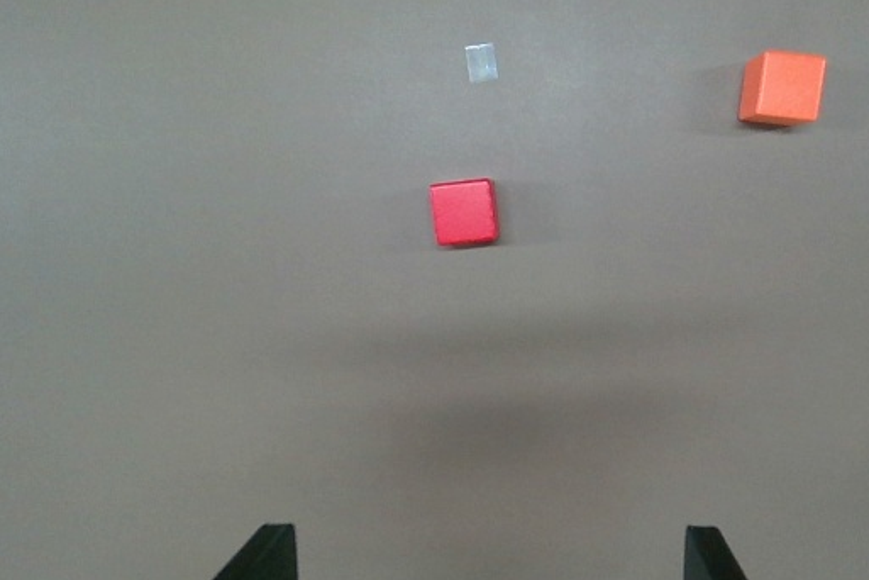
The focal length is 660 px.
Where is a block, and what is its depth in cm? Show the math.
Location: (783, 82)
Endpoints: (744, 84), (821, 93)
Apparent size = √((821 − 744)² + (93 − 84)²) = 78 px
Physical size ≈ 6.0 cm
Depth = focal length × physical size / apparent size = 660 × 6.0 / 78 = 50.8 cm
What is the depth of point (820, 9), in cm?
54.5
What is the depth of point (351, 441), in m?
0.610
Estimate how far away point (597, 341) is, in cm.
59.4
